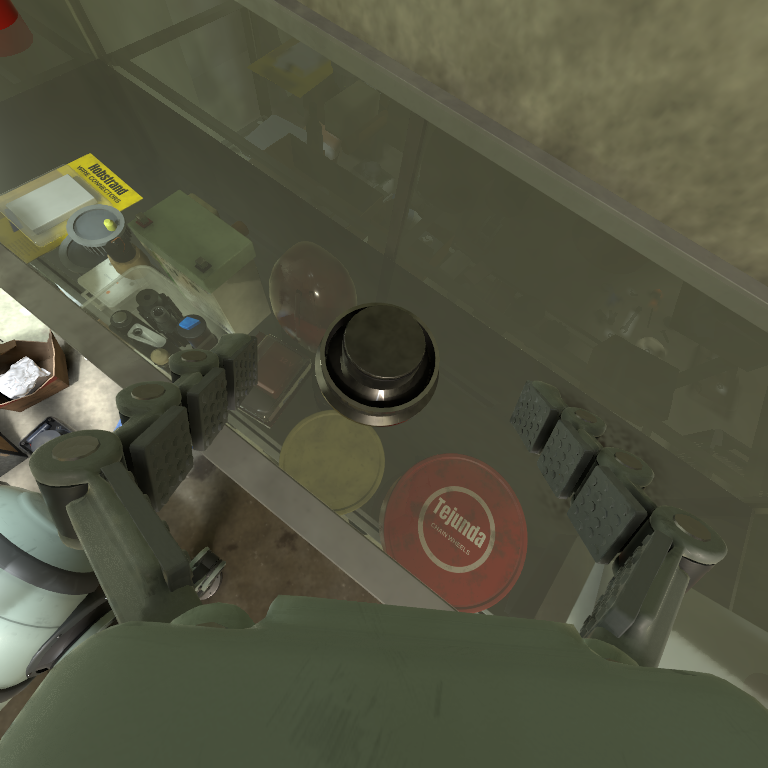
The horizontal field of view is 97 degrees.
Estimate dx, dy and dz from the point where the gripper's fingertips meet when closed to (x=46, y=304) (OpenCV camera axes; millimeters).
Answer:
(-250, -57, 98)

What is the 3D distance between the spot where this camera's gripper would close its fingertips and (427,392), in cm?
9.1

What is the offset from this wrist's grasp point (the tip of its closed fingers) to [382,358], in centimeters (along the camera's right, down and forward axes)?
(-0.4, -1.5, 6.8)

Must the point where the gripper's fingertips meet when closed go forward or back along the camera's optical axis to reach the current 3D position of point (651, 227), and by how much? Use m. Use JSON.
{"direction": "forward", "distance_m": 0.212}

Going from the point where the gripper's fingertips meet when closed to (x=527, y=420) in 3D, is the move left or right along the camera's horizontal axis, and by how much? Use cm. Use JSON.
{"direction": "right", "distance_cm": 5.8}

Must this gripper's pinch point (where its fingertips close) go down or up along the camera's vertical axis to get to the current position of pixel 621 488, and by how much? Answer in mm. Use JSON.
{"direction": "down", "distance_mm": 30}

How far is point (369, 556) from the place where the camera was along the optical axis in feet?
0.71

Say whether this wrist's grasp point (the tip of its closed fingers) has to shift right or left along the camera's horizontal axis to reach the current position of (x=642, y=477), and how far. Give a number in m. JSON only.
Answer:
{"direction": "right", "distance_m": 0.072}

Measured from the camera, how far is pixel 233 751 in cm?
2.9

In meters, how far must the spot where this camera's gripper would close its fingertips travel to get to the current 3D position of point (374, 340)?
0.08

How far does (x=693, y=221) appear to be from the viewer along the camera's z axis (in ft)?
1.31

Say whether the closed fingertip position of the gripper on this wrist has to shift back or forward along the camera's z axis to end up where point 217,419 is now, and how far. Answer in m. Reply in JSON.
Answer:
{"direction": "back", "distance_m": 0.036}

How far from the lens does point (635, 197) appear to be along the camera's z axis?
0.41 meters

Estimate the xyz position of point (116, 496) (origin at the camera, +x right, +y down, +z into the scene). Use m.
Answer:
(-0.051, 0.022, 0.065)

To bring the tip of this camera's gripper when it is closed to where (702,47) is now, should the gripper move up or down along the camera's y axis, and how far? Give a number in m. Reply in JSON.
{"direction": "up", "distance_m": 0.300}

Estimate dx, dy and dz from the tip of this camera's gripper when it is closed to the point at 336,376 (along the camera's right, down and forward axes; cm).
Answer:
(-3.7, -0.4, 9.1)

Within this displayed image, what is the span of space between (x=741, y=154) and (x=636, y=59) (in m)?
0.14

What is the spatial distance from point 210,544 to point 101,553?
109.7 cm

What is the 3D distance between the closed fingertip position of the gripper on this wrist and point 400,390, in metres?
0.09

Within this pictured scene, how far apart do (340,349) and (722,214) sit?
462mm
